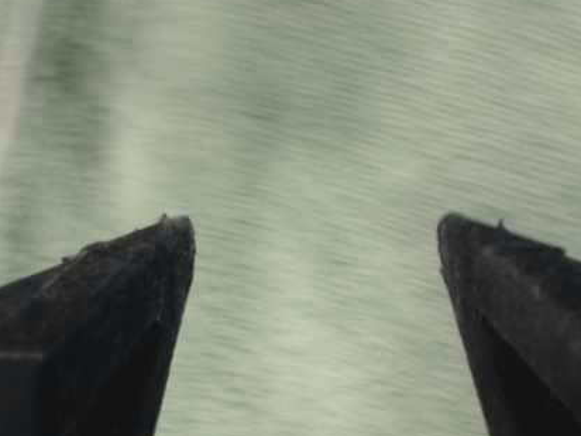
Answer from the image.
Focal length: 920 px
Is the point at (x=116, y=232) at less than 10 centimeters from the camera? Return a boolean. False
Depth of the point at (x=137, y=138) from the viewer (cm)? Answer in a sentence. The range from the camera to the point at (x=137, y=138) is 24.8 centimeters.
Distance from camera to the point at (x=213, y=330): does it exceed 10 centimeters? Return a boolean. True
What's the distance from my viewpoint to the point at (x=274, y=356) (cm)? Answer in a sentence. The range from the camera to the point at (x=274, y=356) is 25.0 centimeters.
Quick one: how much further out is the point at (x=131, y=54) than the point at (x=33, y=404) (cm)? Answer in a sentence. In this image, the point at (x=131, y=54) is behind the point at (x=33, y=404) by roughly 15.8 centimeters.
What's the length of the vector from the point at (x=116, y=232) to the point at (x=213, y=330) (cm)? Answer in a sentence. The point at (x=213, y=330) lies at a distance from the point at (x=116, y=232) of about 3.8 centimeters.
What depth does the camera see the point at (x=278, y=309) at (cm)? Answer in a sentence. The point at (x=278, y=309) lies at roughly 24.9 centimeters from the camera.
